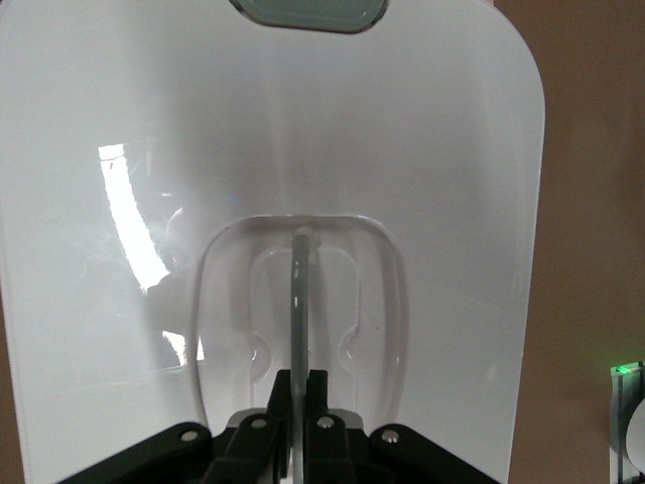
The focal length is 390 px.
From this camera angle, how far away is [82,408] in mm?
206

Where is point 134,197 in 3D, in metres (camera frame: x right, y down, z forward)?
(-0.100, -0.026, 0.203)

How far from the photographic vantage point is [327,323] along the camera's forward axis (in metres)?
0.24

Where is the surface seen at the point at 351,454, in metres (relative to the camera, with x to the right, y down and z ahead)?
(0.007, 0.056, 0.104)

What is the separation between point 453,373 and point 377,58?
8.16 inches

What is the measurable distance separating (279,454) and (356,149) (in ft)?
0.53

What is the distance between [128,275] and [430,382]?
0.660ft

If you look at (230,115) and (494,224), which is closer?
(230,115)

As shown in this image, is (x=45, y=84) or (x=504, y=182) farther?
(x=504, y=182)

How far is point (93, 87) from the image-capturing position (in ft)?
0.61

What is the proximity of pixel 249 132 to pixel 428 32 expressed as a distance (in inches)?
4.47

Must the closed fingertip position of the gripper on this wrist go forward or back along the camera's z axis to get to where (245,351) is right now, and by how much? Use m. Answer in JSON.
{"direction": "forward", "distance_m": 0.060}

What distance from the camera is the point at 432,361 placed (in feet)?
0.86

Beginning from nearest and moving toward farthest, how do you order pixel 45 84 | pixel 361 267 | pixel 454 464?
pixel 454 464
pixel 45 84
pixel 361 267

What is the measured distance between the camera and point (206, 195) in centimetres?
21.1

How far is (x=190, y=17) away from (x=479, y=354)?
0.881 ft

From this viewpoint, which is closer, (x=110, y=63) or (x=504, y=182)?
(x=110, y=63)

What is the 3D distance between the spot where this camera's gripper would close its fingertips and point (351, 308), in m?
0.09

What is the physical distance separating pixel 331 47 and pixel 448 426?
0.26 m

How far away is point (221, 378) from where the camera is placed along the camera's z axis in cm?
22.3

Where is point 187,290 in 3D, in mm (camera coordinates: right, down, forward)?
(-76, 25, 216)

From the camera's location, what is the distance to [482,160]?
0.797 ft

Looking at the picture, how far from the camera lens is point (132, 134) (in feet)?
0.65

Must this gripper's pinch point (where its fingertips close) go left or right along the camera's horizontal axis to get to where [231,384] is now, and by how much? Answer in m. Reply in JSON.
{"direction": "left", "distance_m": 0.044}

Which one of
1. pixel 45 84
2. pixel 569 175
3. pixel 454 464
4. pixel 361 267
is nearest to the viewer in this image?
pixel 454 464

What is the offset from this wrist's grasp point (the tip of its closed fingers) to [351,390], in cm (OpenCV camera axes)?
(2.7, 2.9, 8.3)

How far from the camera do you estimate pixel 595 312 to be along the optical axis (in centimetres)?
45.1
